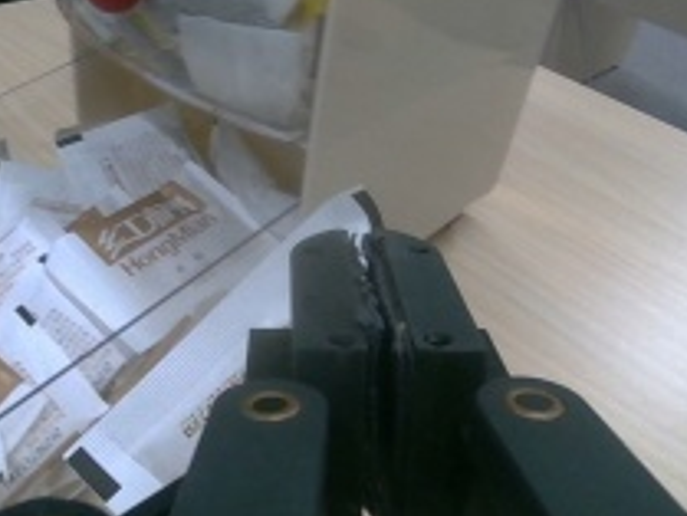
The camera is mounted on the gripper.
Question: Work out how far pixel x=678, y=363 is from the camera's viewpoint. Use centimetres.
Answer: About 31.3 cm.

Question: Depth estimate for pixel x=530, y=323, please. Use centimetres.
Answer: About 31.7 cm.

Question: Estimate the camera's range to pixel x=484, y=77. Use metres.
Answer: About 0.277 m.

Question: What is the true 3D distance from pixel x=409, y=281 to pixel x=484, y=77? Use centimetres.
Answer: About 20.3 cm.

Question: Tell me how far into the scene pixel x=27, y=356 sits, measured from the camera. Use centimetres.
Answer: About 20.8 cm.

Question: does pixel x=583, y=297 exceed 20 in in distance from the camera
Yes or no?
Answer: No.

